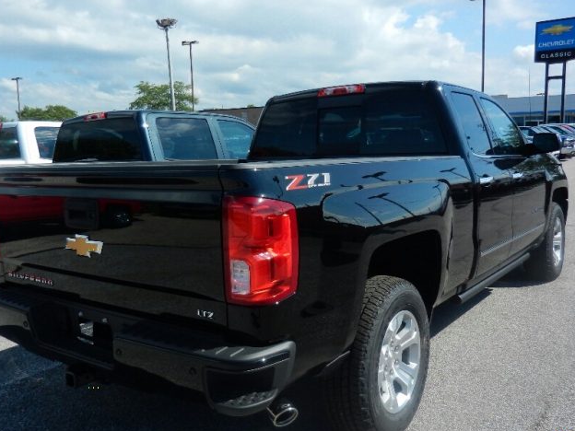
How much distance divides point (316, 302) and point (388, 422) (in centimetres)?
92

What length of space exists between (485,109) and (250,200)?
125 inches

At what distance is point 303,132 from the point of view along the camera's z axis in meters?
4.31

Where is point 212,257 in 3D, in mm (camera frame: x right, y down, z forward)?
(-305, 170, 2114)

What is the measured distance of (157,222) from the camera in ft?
7.45

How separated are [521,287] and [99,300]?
4536 mm

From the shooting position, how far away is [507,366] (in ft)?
12.1

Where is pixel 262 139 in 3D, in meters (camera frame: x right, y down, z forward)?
(-0.22, -0.67, 4.55)

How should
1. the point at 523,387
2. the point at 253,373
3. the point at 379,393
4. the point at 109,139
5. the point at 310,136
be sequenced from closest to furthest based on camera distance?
1. the point at 253,373
2. the point at 379,393
3. the point at 523,387
4. the point at 310,136
5. the point at 109,139

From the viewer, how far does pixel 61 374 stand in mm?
3713

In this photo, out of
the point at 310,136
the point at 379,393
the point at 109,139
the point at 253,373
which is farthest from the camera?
the point at 109,139

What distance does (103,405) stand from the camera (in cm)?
328

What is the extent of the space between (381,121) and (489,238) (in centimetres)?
122

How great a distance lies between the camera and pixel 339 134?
412cm

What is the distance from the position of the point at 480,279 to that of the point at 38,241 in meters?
3.16

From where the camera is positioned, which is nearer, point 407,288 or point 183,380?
point 183,380

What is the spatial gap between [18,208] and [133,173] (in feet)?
3.49

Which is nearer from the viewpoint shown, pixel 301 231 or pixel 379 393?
pixel 301 231

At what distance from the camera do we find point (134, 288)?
7.93ft

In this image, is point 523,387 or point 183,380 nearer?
point 183,380

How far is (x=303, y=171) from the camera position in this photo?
7.42 ft

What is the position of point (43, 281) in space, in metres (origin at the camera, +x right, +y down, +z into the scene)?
(-1.35, 0.36, 2.86)

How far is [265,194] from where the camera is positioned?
2.06 m
